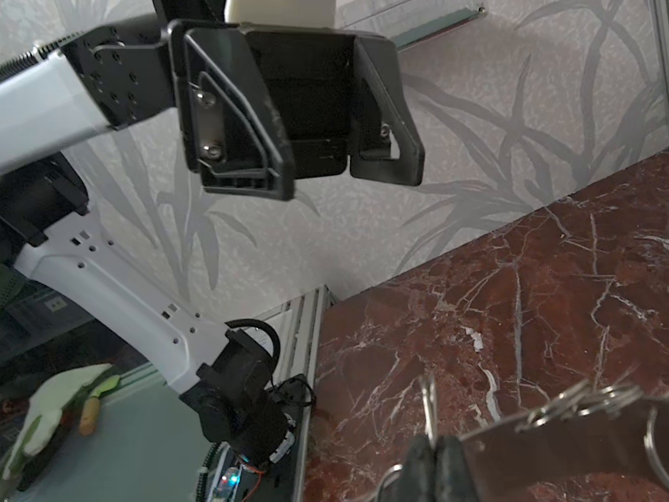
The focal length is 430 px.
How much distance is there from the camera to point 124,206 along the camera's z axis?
0.81 metres

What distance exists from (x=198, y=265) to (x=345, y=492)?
0.50 meters

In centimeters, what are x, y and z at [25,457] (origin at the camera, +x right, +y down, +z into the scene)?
(-45.5, 28.7, 80.8)

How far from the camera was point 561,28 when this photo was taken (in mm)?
625

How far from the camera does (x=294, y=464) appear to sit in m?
0.55

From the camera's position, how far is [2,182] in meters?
0.41

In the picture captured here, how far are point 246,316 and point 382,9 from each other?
58.8cm

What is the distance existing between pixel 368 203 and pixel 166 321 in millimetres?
400

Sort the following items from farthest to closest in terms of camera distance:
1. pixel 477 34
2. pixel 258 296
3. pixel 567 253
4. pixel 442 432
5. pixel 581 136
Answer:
pixel 258 296, pixel 581 136, pixel 477 34, pixel 567 253, pixel 442 432

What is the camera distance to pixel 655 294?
1.440ft

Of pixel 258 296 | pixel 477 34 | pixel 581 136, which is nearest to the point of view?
pixel 477 34

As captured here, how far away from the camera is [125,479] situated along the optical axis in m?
0.70

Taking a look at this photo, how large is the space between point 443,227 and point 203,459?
1.628 feet

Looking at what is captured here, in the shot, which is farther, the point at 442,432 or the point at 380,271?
the point at 380,271

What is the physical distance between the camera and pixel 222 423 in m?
0.50

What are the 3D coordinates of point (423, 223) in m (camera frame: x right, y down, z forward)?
(0.169, -0.048, 0.797)

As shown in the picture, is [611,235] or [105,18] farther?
[105,18]

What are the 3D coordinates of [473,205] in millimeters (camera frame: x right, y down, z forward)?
(261, -80, 775)

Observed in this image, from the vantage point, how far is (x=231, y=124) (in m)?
0.19

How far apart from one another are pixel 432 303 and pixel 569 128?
395mm

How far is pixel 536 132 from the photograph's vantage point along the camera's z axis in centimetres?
70.6

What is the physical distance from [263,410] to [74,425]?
0.52 m

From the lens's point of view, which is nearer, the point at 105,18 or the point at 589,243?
the point at 589,243
